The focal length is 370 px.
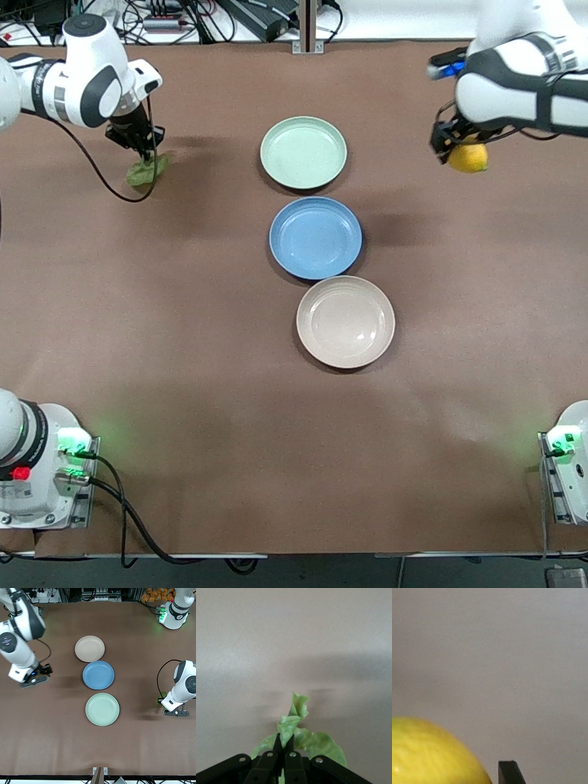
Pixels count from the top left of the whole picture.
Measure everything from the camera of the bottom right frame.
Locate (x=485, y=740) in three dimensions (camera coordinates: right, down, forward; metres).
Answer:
(-0.006, 0.052, 0.369)

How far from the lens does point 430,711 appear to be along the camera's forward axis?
35.5 centimetres

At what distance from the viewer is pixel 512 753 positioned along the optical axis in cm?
37.6

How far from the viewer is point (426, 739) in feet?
0.438

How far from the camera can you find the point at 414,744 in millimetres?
130

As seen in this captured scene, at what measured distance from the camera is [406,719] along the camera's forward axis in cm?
14.5

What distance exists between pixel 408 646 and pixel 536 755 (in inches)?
6.41

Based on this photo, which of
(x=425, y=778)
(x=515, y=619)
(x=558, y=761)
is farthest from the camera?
(x=558, y=761)

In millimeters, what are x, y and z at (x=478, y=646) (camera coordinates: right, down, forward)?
(-11, -36, 342)

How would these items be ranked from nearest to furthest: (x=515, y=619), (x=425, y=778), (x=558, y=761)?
(x=425, y=778) → (x=515, y=619) → (x=558, y=761)

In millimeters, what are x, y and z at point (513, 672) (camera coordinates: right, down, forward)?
(21, -13, 353)

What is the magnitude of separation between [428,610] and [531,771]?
0.186 meters

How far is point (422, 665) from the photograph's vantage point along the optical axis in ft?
1.121

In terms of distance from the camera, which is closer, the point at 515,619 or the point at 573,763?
the point at 515,619

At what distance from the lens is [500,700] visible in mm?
359

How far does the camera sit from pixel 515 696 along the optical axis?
360 mm

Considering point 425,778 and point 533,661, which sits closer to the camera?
point 425,778

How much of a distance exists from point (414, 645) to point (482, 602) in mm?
74

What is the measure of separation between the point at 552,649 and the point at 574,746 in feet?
0.322

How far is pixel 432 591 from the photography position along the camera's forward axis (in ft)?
1.058

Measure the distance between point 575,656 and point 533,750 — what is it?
100 mm

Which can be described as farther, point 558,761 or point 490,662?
point 558,761

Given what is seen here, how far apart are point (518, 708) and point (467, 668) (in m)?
0.062
